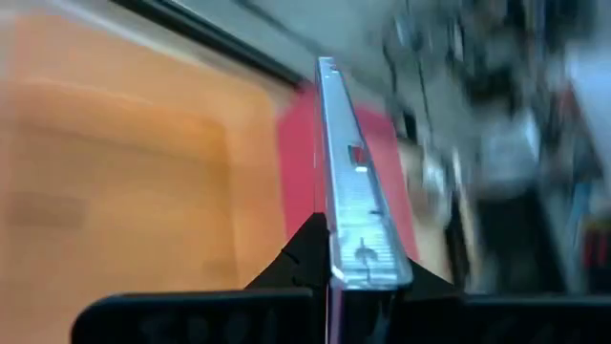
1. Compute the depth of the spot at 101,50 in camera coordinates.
~25.4 cm.
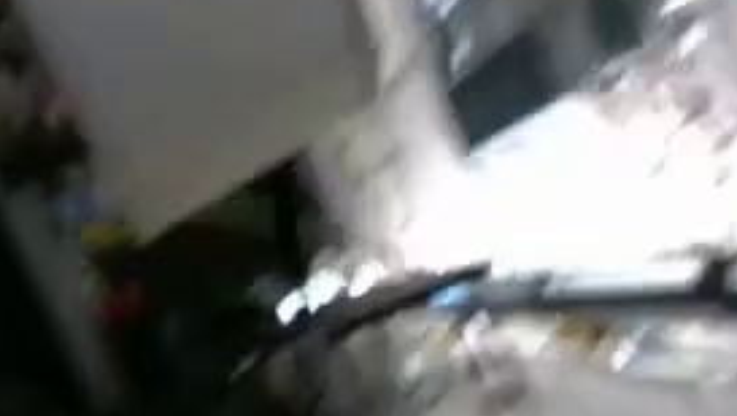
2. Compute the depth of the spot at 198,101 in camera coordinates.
~56.8 cm.
